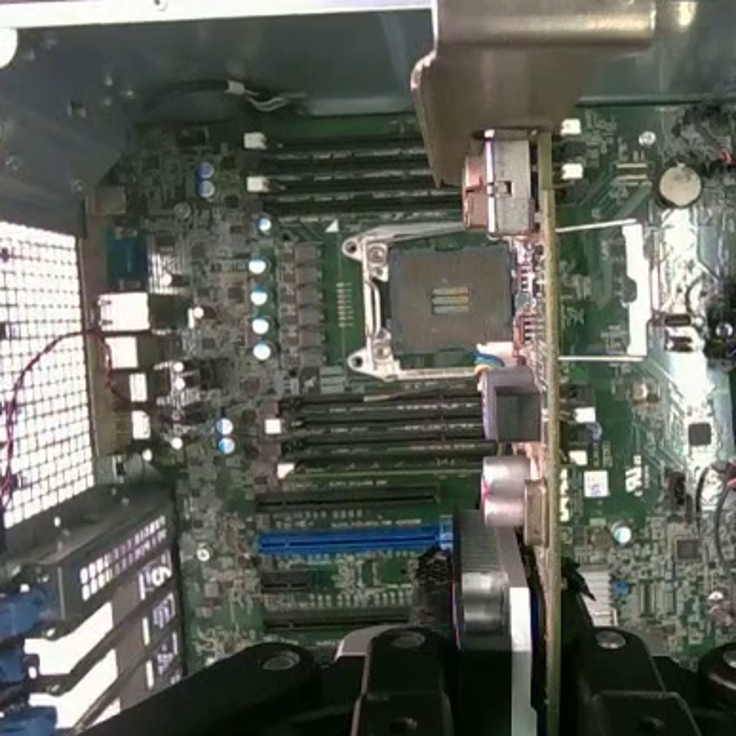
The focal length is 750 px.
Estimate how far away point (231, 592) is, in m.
0.376
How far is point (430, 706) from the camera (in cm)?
8.7
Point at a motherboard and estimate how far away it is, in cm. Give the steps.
Location: (337, 326)
Edge pixels: (120, 393), (724, 381)
Size in pixels = sqrt((724 - 120)^2 + (393 - 381)^2) = 604 px
True size ≈ 29.2 cm
Depth = focal length * true size / size in pixels = 750 * 29.2 / 604 = 36.3 cm
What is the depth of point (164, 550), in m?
0.359
